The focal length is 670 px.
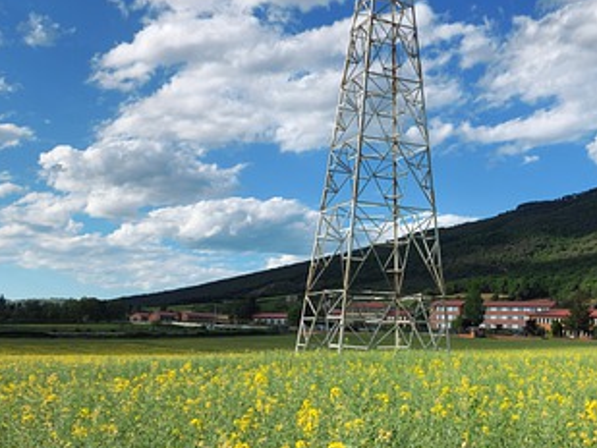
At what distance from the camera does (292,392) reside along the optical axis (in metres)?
9.62

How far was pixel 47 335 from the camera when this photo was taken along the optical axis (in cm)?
5594

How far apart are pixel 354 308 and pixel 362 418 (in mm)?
17539

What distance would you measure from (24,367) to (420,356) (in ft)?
34.9

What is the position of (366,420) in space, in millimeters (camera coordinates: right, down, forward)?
(646, 1857, 6160)

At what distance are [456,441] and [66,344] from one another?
4219 centimetres

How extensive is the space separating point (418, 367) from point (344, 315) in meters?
7.85

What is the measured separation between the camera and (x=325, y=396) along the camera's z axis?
923 cm

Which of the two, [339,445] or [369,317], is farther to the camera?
[369,317]

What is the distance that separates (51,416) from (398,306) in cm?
1690

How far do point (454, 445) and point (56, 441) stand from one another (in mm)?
3490

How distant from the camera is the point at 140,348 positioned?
39454 millimetres

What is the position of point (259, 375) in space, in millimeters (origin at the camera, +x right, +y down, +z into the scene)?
(-659, 2801, 12280)

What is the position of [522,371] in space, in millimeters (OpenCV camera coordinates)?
(5057, 3358, 14362)

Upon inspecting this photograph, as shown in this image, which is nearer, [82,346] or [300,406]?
[300,406]

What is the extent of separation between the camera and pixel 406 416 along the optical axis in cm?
731

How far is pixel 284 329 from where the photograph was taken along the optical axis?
246 ft

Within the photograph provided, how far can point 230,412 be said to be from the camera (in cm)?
793

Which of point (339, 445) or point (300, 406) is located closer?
point (339, 445)

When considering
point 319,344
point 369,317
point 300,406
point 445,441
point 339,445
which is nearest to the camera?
point 339,445

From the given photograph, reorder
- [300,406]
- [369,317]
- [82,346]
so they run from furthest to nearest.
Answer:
[82,346] > [369,317] > [300,406]

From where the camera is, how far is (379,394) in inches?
370

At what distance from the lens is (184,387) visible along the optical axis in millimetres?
11248
